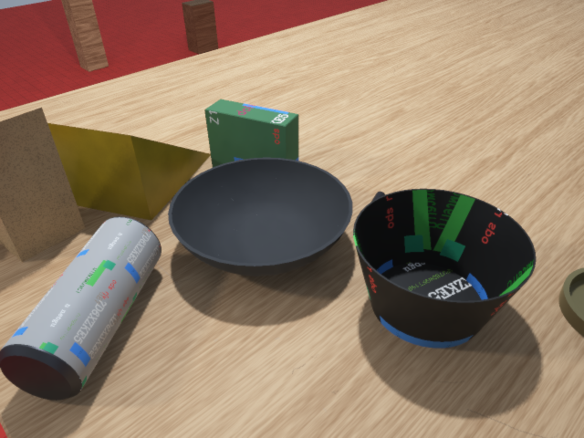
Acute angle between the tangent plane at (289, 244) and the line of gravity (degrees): 90°
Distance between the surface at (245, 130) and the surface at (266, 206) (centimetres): 8.4cm
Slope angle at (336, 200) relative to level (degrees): 60°
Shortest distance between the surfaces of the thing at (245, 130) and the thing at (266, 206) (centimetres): 1.2cm
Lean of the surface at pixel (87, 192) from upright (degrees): 0°
